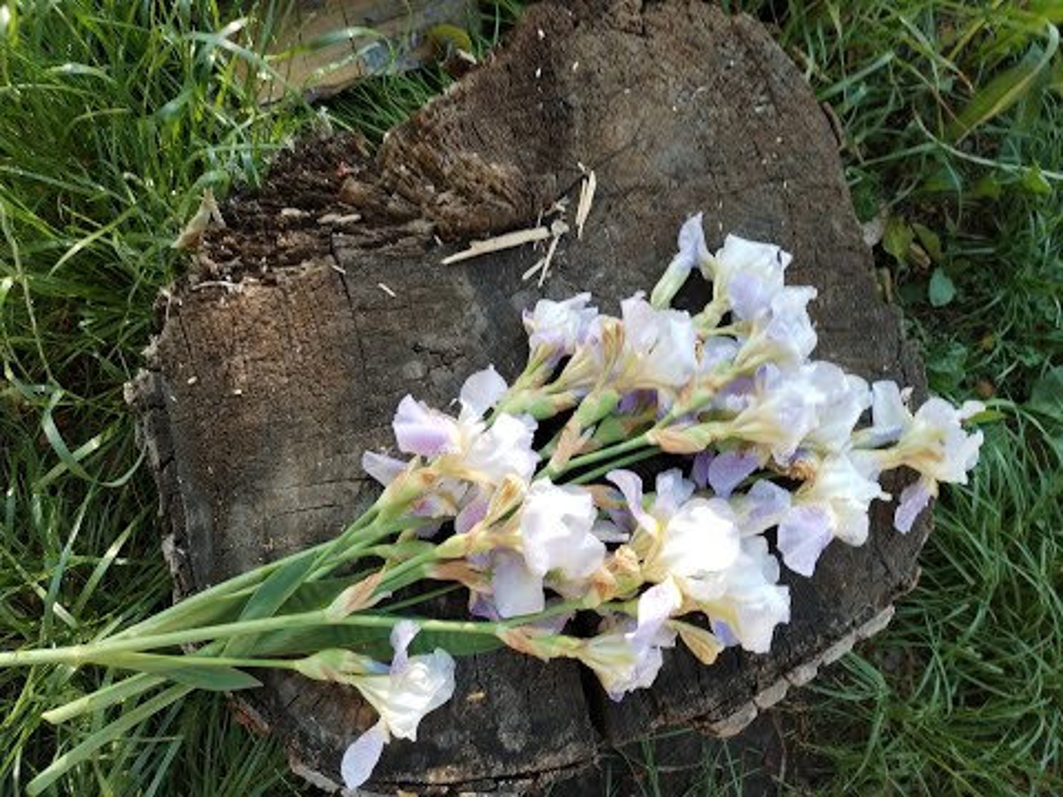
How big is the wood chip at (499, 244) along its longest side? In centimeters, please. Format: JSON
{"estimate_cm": 6.8}
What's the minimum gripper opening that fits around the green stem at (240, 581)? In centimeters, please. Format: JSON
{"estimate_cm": 0.8}
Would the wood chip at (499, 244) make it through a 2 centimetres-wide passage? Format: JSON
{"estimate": true}
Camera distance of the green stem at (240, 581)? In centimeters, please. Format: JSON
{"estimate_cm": 104.0}
